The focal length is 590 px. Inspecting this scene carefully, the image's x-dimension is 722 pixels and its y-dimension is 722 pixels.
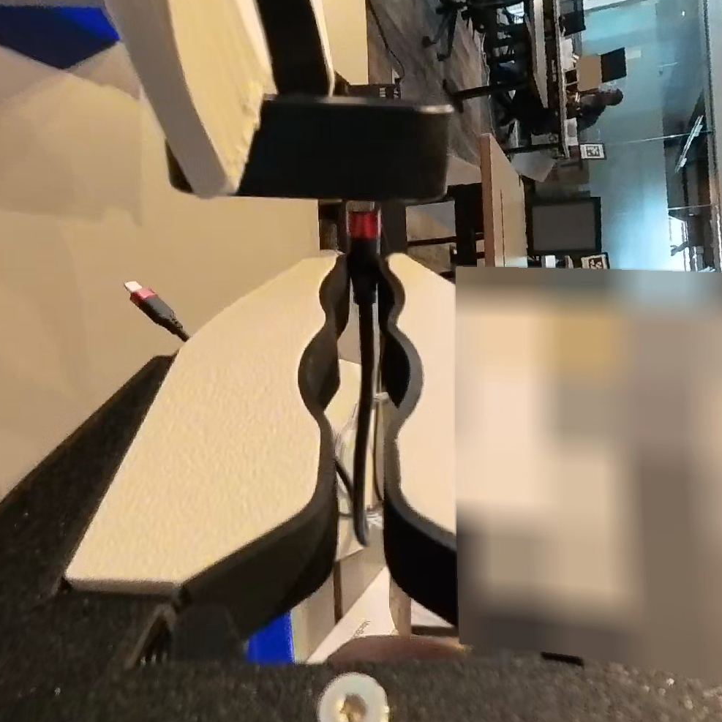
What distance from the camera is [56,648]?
62mm

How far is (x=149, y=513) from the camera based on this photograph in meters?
0.074

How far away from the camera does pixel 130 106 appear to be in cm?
40.2

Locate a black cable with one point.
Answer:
(365,414)

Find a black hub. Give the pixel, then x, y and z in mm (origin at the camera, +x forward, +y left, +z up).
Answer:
(352, 153), at (116, 2, 43)

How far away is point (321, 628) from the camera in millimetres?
675

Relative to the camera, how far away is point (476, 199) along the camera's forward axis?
1.940 m

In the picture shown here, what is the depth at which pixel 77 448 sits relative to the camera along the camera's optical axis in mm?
82

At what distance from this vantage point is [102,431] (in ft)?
0.276
